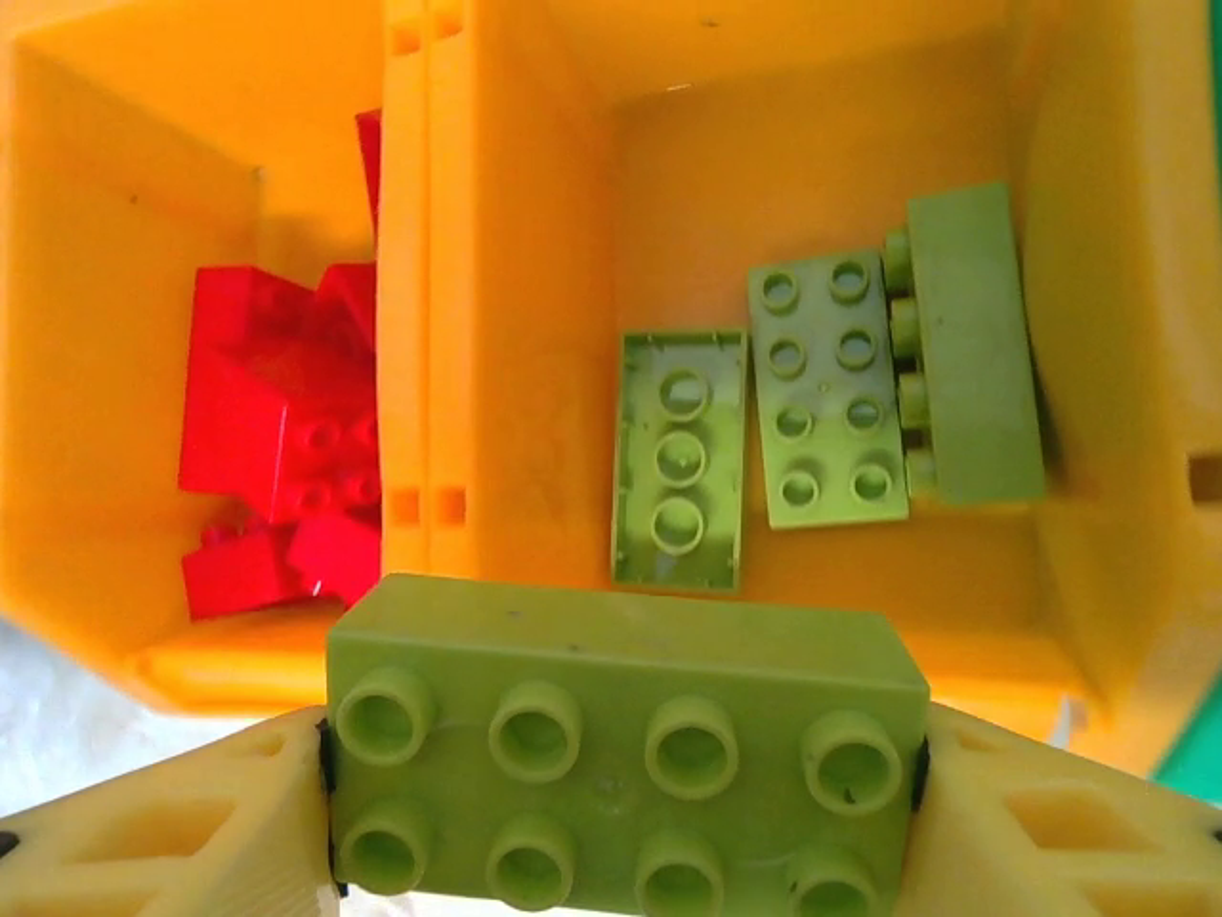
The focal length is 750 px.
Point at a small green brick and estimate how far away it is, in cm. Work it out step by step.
Pixel: (680, 447)
Edge pixels: (618, 456), (744, 461)
Apparent span = sqrt((744 - 618)**2 + (461 - 456)**2) = 126 px
Physical span ~ 3.1 cm
Distance from the camera = focal length * physical span / apparent span = 750 * 3.1 / 126 = 18.5 cm
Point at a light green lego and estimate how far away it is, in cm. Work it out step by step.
Pixel: (625, 753)
Edge pixels: (334, 732), (917, 776)
Apparent span = sqrt((917 - 334)**2 + (776 - 732)**2) = 585 px
Physical span ~ 5.8 cm
Distance from the camera = focal length * physical span / apparent span = 750 * 5.8 / 585 = 7.4 cm
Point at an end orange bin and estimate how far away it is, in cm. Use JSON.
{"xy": [596, 161], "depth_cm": 19.3}
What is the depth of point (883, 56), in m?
0.184
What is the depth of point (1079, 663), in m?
0.141
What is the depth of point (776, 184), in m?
0.192
